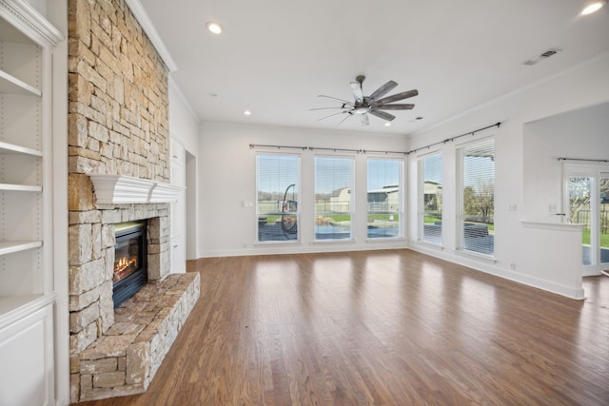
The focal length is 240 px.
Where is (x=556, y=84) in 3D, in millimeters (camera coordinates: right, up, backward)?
(3639, 1720, -3494)

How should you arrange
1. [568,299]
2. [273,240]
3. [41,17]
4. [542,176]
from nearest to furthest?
[41,17] → [568,299] → [542,176] → [273,240]

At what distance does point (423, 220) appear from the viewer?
6.35 m

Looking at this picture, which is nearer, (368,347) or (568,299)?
(368,347)

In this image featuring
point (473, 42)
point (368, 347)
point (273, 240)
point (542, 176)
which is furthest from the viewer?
point (273, 240)

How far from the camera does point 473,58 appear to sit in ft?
10.1

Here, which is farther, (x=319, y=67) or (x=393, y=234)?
(x=393, y=234)

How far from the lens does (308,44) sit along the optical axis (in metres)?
2.79

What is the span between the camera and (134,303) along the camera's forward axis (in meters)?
2.32

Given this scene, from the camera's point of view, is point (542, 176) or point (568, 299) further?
point (542, 176)

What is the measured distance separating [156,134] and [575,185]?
672cm

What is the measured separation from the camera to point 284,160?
19.8 ft

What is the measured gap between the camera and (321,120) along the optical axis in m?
5.43

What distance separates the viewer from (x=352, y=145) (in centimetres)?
641

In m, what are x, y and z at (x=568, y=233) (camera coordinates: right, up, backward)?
(3.72, -0.43, -3.40)

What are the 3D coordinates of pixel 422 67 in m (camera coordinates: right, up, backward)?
(1.61, 1.85, -3.30)

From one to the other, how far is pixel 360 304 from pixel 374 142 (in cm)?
470

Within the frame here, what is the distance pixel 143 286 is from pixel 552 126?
655cm

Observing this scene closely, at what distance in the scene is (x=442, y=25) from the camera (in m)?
2.48

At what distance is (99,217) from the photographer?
178 centimetres

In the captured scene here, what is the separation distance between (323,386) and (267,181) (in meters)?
4.74

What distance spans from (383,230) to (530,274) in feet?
10.6

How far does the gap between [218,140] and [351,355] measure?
5.12m
